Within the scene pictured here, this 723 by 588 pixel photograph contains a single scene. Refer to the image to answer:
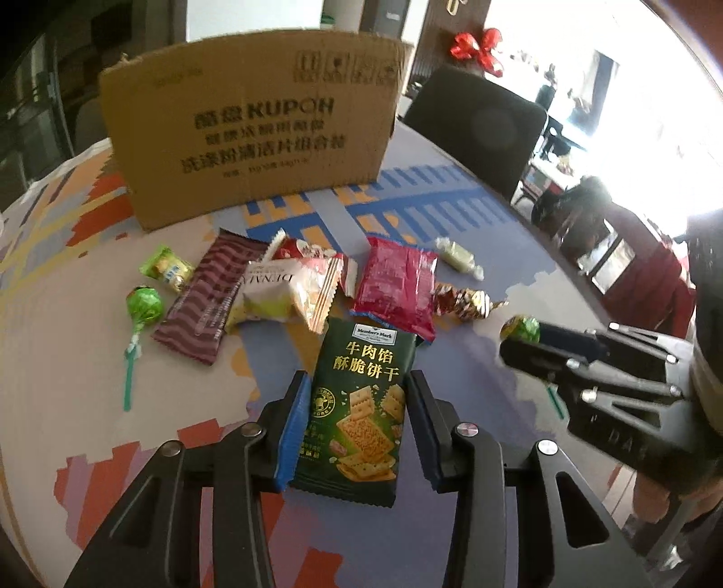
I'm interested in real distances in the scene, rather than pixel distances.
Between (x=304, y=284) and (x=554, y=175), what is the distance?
7.028ft

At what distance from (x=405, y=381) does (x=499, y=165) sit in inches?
25.94

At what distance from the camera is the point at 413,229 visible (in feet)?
0.756

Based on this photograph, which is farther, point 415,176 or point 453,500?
point 415,176

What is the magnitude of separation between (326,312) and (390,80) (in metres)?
0.186

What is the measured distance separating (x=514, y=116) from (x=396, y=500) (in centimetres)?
75.7

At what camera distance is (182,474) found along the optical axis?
0.184 ft

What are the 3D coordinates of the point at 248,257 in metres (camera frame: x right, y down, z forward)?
(-0.074, -0.034, 0.176)

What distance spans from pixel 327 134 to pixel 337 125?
1.1cm

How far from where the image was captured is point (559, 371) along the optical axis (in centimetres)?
10.6

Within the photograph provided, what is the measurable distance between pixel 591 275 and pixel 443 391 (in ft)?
1.701

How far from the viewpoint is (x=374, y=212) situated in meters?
0.235

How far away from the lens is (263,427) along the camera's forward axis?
0.260ft

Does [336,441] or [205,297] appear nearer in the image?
[336,441]

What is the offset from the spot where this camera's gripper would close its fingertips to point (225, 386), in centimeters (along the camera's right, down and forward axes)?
(-7.2, 0.8, 0.5)

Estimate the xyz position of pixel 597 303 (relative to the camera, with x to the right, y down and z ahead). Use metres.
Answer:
(0.267, -0.005, 0.224)

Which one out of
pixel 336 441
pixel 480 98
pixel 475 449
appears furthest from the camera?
pixel 480 98

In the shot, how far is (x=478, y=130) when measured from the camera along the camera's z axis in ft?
1.802

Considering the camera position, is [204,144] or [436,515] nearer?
[436,515]

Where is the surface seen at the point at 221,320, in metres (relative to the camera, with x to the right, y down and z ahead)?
(-0.079, 0.007, 0.148)

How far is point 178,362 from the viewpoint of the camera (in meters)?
0.136

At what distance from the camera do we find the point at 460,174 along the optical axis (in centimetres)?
31.4

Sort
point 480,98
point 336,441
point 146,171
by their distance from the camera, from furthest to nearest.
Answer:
point 480,98, point 146,171, point 336,441

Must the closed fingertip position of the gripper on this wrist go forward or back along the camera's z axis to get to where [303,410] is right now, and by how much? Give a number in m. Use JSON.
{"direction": "back", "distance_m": 0.030}

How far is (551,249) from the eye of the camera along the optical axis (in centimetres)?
25.8

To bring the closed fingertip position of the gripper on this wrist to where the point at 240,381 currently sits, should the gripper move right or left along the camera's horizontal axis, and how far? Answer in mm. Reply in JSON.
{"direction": "left", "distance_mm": 64}

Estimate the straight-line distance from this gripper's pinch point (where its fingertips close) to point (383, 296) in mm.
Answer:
56
